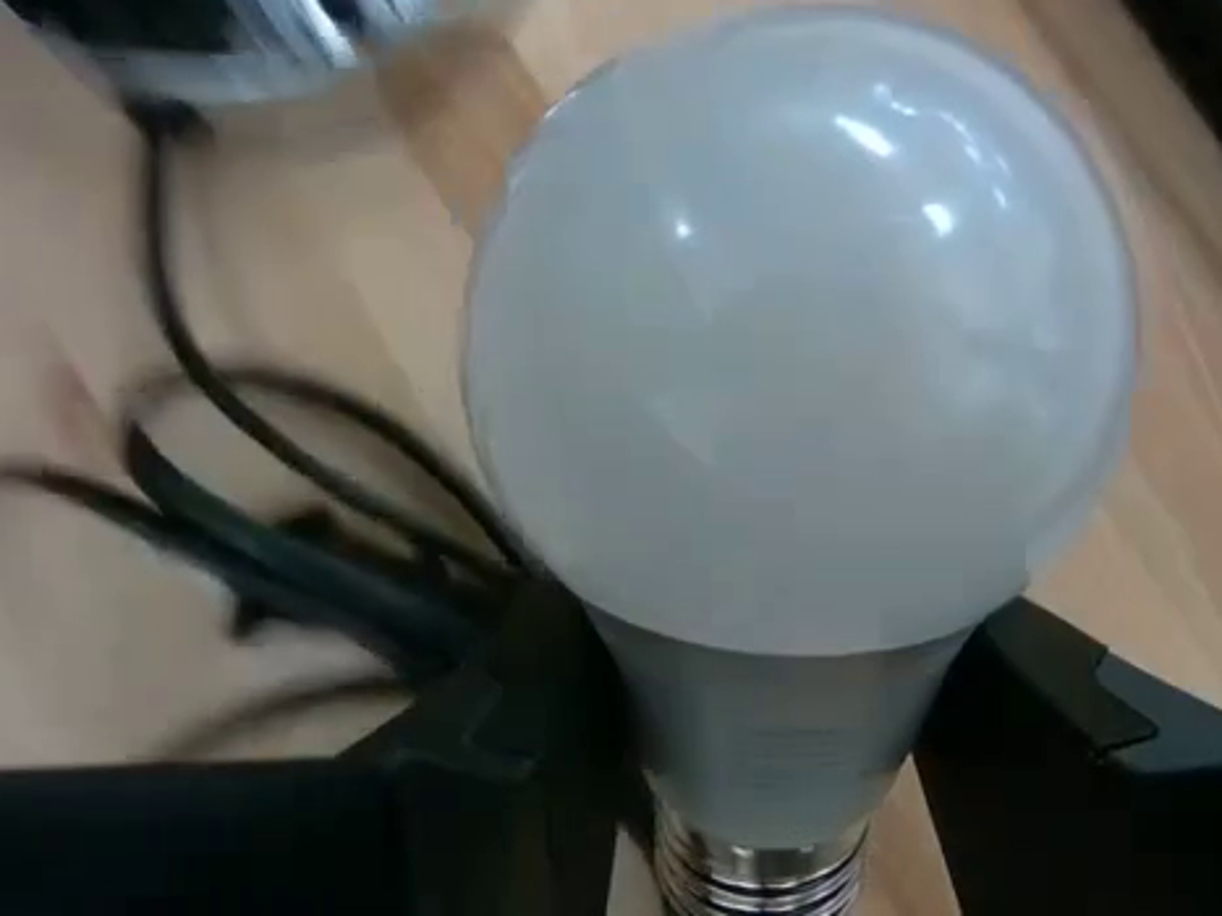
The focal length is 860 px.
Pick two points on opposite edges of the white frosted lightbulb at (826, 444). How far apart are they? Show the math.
Physical size ≈ 4.8 cm
Endpoints: (545, 564), (1135, 314)
Size in the image = √((1135 - 545)² + (564 - 314)²) = 641 px
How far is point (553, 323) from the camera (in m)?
0.061
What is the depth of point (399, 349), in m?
0.146
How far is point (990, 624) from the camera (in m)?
0.082
